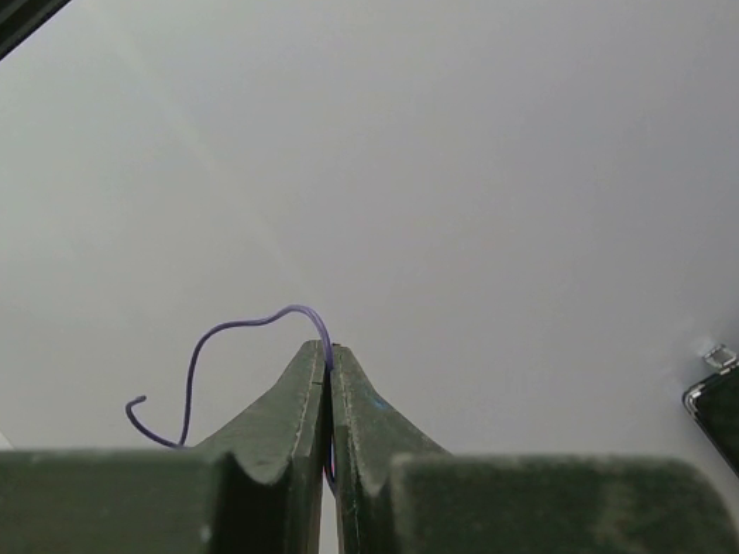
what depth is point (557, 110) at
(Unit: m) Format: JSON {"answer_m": 0.590}
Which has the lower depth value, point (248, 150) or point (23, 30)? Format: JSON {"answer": "point (248, 150)"}
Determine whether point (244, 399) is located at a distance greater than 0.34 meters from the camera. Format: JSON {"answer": true}
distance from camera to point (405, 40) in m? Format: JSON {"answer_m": 0.579}
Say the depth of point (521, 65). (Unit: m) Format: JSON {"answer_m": 0.585}
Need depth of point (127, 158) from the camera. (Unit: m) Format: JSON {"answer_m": 0.584}
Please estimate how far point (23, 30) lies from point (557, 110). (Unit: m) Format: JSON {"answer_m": 2.035}
